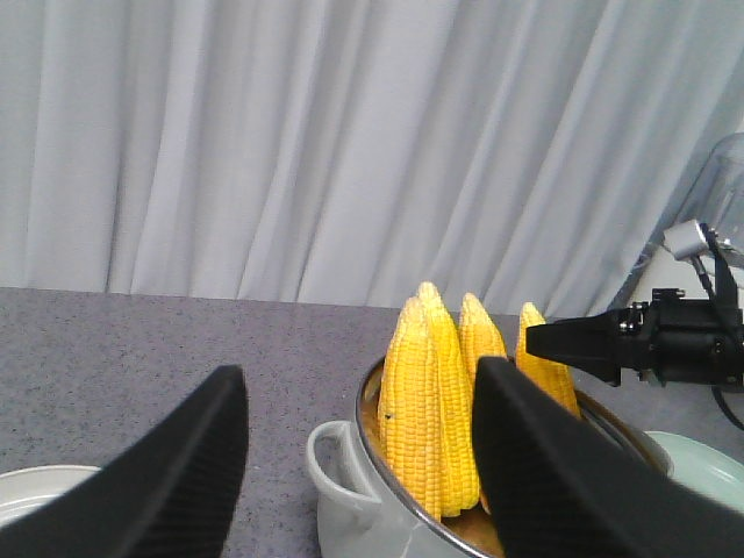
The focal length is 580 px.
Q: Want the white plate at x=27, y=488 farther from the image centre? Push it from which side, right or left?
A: Right.
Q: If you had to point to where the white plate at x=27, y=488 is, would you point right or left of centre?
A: Left.
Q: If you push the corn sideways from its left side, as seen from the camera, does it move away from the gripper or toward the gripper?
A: Away from the gripper.
